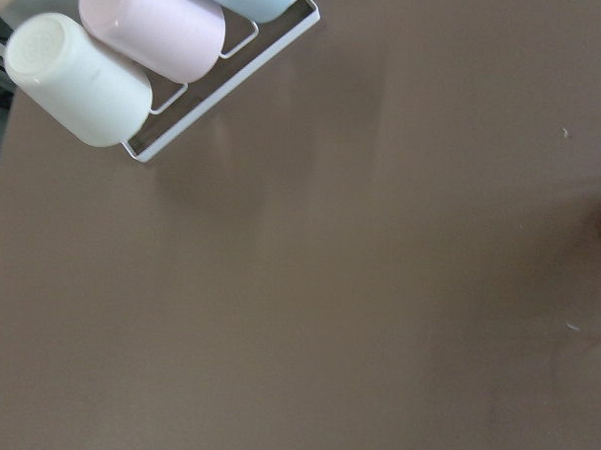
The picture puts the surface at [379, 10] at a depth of 47.6 cm.
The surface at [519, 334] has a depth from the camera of 38.0 cm.
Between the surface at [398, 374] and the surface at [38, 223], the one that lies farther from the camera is the surface at [38, 223].
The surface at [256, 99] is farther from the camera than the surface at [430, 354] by 9.4 cm.
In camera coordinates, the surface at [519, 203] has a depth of 40.1 cm.
